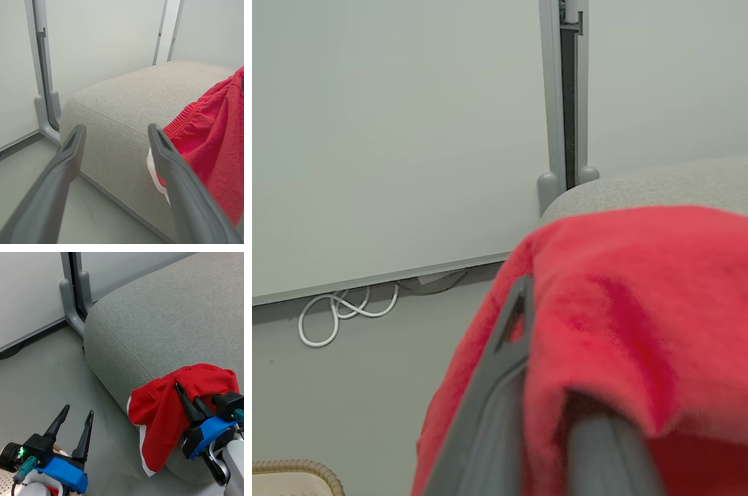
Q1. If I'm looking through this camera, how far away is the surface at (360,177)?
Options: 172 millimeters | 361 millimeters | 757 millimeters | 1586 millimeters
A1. 757 millimeters

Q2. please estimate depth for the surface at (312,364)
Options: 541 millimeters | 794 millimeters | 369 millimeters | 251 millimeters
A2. 794 millimeters

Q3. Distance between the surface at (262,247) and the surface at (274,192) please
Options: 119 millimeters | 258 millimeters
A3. 119 millimeters

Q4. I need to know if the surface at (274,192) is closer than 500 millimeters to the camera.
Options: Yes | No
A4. No

